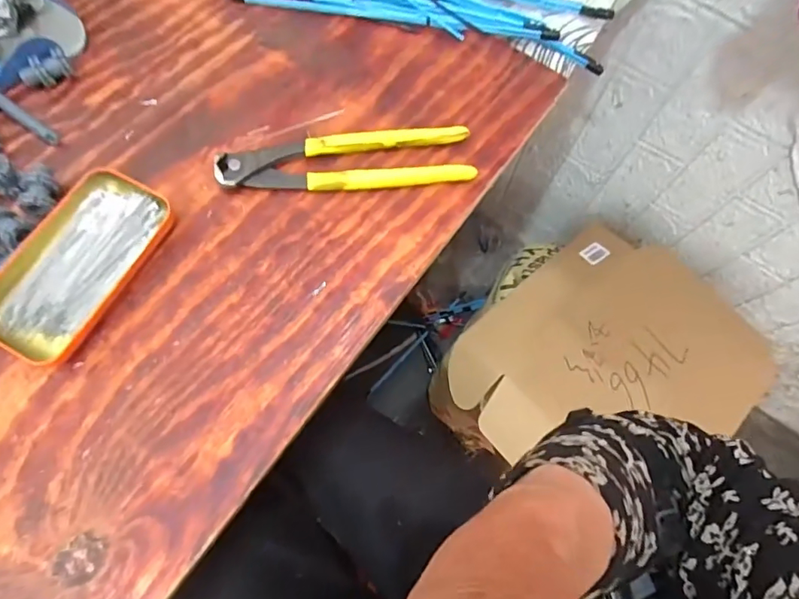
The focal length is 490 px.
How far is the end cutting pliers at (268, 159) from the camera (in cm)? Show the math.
Opposite edges: (218, 182), (472, 166)
Physical span across the view ≈ 20.4 cm
Span in pixels = sqrt((472 - 218)^2 + (182 - 166)^2) = 255 px
Depth = focal length * physical span / span in pixels = 490 * 20.4 / 255 = 39.2 cm
